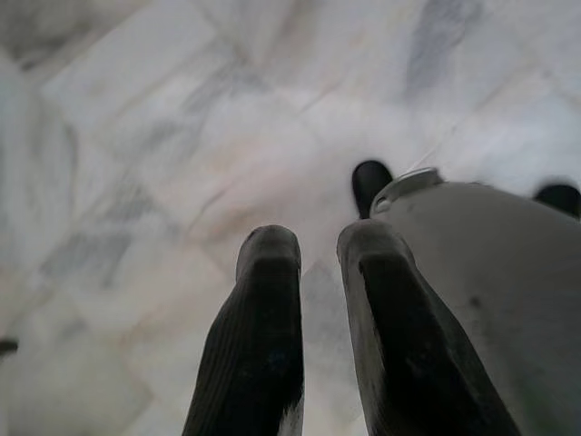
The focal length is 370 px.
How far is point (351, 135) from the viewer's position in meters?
0.60

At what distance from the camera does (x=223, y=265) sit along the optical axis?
640mm

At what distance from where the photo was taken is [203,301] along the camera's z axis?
0.65 m

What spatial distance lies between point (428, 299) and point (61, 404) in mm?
954

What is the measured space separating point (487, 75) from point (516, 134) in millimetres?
102

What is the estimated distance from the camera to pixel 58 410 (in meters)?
0.78

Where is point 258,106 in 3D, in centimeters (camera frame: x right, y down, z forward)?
(-5.9, -18.4, 60.6)

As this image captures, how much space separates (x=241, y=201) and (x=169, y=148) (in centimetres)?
15.4

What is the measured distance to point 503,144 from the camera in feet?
1.89

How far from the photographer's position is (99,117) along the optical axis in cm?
63.6

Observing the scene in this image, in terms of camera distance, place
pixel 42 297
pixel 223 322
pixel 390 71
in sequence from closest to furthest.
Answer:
pixel 223 322, pixel 390 71, pixel 42 297

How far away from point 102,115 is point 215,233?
284 mm

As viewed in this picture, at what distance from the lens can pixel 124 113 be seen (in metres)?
0.63

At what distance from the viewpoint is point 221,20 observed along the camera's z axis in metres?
0.60

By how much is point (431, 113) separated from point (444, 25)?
0.13m

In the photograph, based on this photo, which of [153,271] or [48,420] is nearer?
[153,271]

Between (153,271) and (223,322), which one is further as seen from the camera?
(153,271)

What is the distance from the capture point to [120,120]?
0.63 m

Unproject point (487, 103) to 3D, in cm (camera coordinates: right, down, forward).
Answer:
(30.3, -18.0, 57.3)

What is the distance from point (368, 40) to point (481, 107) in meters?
0.21

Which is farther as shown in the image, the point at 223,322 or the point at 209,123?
the point at 209,123

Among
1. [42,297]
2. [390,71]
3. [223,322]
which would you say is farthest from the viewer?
[42,297]

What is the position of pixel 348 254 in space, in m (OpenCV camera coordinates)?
(0.013, 0.009, 0.088)
